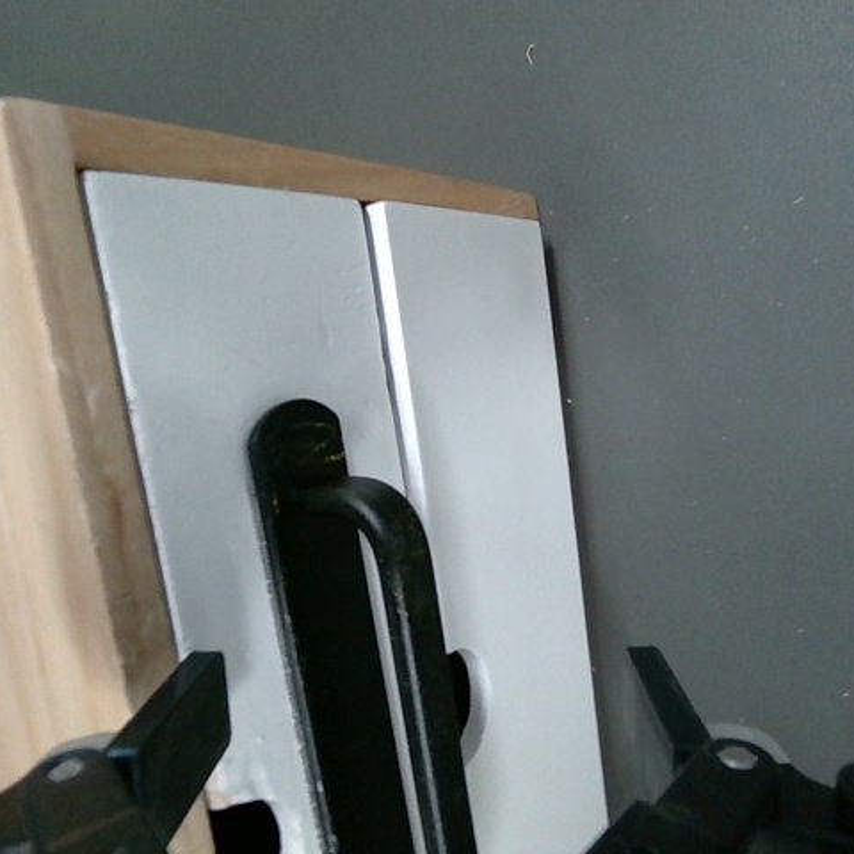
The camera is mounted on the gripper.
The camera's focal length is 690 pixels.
### How far left or right should I steer the arm to line up with the handle at x=404, y=660?
5 millimeters left

